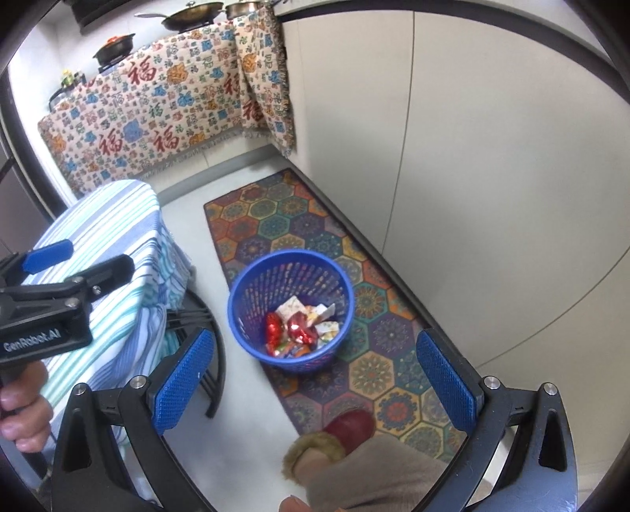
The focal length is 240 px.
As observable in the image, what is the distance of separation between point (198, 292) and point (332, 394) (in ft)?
1.755

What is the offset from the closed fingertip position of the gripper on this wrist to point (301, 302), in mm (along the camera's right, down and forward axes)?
(-29, 81, 503)

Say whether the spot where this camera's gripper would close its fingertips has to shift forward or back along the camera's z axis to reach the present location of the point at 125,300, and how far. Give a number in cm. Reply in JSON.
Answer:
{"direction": "forward", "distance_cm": 10.9}

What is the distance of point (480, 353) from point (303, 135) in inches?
31.58

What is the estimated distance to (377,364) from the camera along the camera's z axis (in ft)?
1.936

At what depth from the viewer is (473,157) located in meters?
0.255

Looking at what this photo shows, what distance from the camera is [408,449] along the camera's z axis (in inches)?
7.88

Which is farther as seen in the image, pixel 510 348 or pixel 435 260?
pixel 435 260

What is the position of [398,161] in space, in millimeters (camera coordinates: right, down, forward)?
(160, -180, 402)

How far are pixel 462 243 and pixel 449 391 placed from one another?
1.167ft

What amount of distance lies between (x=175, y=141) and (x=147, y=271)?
0.843 metres

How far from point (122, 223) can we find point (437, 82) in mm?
549

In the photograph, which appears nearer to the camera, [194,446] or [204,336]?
[204,336]

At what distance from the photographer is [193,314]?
0.620 metres

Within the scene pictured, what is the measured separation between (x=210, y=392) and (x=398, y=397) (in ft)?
1.725

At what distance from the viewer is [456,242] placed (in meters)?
0.362

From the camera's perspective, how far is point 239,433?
518 mm

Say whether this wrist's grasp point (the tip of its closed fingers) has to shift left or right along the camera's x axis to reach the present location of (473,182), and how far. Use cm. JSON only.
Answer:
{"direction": "right", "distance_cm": 22.9}

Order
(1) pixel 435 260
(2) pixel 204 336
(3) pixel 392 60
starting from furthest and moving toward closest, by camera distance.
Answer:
1. (1) pixel 435 260
2. (3) pixel 392 60
3. (2) pixel 204 336

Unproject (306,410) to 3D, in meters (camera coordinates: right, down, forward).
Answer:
(-0.015, 0.397, 0.539)

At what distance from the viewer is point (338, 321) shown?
59.3 cm

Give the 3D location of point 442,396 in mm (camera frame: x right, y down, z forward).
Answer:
(50, 53, 71)

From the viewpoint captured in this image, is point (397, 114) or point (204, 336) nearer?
point (204, 336)

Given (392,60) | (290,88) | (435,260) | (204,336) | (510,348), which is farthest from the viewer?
(290,88)

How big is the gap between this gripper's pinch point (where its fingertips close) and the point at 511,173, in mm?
297

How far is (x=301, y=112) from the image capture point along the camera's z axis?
2.185 ft

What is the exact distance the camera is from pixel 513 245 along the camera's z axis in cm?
25.0
